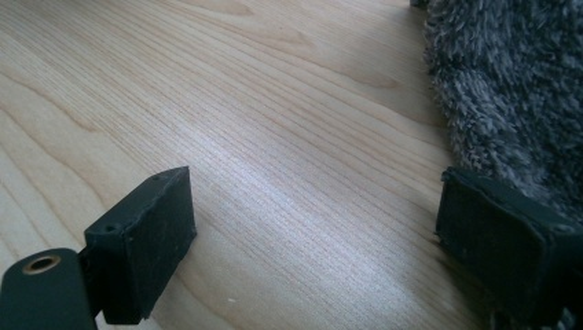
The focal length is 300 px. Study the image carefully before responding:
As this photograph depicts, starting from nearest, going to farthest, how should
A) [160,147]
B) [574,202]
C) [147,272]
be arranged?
[147,272], [574,202], [160,147]

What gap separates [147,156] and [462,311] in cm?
11.9

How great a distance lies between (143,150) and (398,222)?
9.8 cm

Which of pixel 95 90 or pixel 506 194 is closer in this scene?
pixel 506 194

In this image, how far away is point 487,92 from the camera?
0.103 meters

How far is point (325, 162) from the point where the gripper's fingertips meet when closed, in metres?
0.008

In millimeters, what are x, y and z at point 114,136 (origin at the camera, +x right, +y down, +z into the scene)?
(-70, -11, 119)

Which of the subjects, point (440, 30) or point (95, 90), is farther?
point (95, 90)

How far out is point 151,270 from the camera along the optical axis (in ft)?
0.217

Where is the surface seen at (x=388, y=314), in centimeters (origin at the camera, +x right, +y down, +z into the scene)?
(2.9, 4.4, 8.8)

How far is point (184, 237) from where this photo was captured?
88mm

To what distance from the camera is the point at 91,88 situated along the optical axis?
0.131 metres

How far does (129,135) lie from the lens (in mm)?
119

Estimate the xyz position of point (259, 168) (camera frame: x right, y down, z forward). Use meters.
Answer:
(-0.012, 0.001, 0.112)

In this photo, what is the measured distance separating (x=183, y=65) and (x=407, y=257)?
123 mm

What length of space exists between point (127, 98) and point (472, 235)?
0.446 feet

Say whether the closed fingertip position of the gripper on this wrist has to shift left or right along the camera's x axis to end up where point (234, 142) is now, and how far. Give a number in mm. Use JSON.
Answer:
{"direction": "left", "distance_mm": 31}

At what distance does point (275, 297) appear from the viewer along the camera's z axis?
0.090 meters

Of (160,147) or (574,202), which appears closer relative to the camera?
(574,202)

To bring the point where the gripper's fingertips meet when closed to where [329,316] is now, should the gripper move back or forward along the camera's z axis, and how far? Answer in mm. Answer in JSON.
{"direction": "back", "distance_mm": 25}

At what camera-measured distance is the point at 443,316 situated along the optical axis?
0.288ft

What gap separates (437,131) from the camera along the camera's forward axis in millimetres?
120

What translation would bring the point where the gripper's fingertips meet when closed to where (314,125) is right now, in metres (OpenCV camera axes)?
(0.001, -0.022, 0.009)

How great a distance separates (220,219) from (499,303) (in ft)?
0.264

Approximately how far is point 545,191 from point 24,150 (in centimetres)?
18.5

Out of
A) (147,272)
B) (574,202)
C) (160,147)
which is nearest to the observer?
(147,272)

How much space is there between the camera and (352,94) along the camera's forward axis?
0.129 meters
